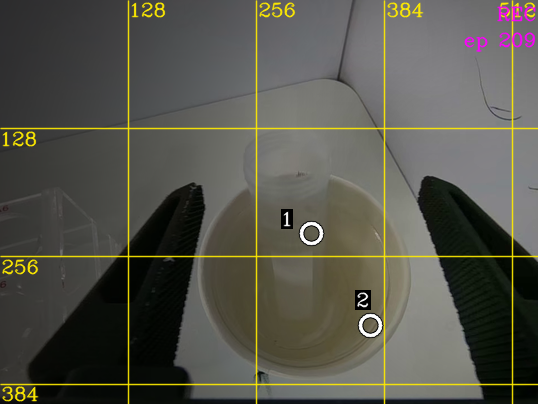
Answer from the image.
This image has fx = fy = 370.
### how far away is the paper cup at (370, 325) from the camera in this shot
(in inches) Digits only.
5.4

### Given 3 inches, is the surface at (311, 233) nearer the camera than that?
No

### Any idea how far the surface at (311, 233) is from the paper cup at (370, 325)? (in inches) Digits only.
1.7

